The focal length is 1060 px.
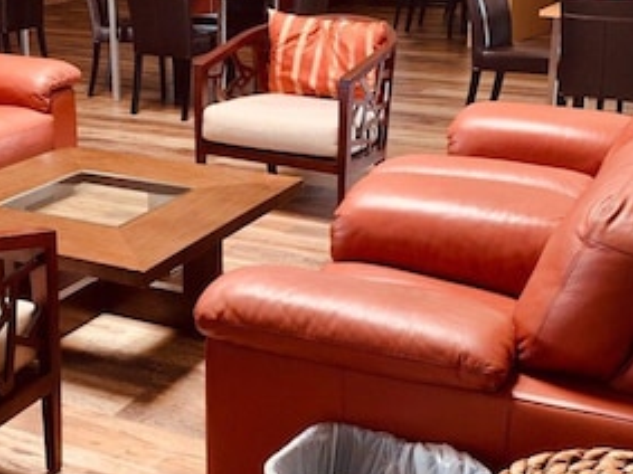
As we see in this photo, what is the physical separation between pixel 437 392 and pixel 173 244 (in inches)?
46.4

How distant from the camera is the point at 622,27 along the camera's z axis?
16.4ft

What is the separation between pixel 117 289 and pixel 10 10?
375 cm

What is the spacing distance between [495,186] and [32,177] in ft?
4.94

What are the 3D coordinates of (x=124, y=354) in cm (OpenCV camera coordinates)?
(-58, 35, 317)

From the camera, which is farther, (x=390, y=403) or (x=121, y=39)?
(x=121, y=39)

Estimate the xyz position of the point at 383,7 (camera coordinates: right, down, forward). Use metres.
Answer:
(0.65, -2.28, 10.63)

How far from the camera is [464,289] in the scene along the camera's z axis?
255 centimetres

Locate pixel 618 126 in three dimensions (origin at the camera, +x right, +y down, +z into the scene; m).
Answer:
(0.90, -0.33, 3.29)

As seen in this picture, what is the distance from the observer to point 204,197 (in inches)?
128

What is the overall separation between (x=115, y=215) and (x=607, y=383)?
1.72 metres

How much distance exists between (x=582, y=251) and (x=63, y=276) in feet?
6.02

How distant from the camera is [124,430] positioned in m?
2.74

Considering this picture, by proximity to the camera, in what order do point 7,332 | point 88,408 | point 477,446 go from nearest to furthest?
point 477,446 < point 7,332 < point 88,408

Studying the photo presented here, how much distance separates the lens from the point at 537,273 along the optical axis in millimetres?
1876

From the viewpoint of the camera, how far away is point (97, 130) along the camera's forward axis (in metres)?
5.78

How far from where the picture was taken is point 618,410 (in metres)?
1.76

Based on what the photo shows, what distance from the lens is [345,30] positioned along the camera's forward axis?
4544 mm

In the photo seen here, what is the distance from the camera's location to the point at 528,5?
27.4 ft

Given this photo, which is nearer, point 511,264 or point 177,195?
point 511,264

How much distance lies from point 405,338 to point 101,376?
1438 mm

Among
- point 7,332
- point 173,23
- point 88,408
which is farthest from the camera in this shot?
point 173,23

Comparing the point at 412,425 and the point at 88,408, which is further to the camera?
the point at 88,408
